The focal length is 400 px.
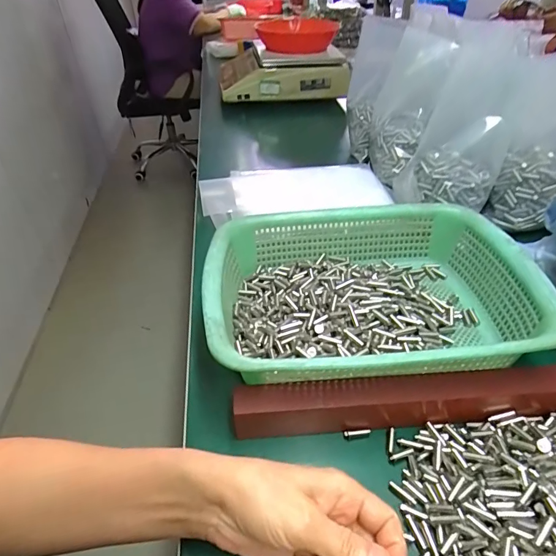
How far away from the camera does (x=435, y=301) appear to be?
41.9 cm

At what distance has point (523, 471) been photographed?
0.269m

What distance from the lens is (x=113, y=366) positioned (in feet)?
5.043

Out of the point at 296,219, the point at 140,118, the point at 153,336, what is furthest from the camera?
the point at 140,118

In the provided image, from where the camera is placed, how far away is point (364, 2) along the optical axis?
215.8 centimetres

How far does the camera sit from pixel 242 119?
1027mm

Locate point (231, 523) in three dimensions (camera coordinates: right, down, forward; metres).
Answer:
(-0.027, 0.142, 0.229)

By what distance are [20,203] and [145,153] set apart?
4.609ft

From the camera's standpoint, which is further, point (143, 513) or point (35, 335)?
point (35, 335)

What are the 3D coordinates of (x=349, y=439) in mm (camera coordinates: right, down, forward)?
(58, 130, 321)

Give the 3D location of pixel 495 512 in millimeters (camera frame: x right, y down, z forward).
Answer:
(140, 152, 257)

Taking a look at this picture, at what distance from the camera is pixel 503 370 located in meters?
0.330

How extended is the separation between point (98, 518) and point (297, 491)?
0.428 feet

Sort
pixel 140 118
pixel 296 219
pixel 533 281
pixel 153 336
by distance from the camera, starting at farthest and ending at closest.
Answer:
pixel 140 118
pixel 153 336
pixel 296 219
pixel 533 281

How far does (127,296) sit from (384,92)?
126.5 cm

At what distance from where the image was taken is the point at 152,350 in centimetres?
152.5

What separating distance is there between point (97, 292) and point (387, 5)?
1608 millimetres

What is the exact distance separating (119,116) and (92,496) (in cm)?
239.3

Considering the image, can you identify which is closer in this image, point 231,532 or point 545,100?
point 231,532

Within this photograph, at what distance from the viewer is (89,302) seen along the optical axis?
1.578m

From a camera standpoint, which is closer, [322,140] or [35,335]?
[322,140]

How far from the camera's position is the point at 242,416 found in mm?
300

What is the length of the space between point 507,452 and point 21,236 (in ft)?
5.211
